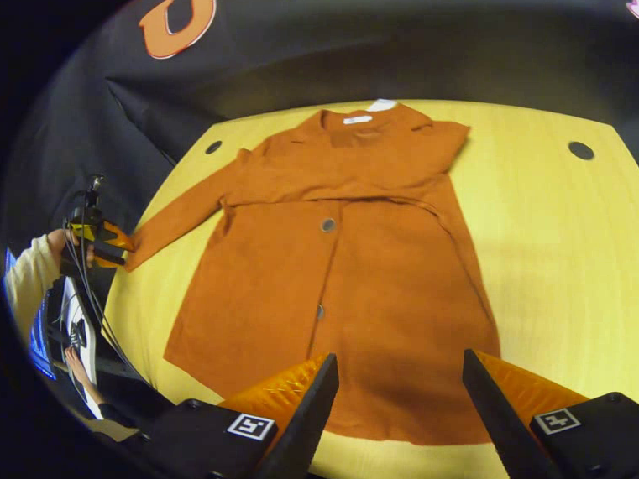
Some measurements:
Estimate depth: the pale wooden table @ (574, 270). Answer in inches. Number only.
8.5
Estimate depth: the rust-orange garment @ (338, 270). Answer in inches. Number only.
13.0
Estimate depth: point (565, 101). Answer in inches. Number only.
12.3
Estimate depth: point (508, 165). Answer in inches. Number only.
13.3
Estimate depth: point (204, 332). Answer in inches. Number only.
14.0
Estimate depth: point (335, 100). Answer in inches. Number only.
22.6
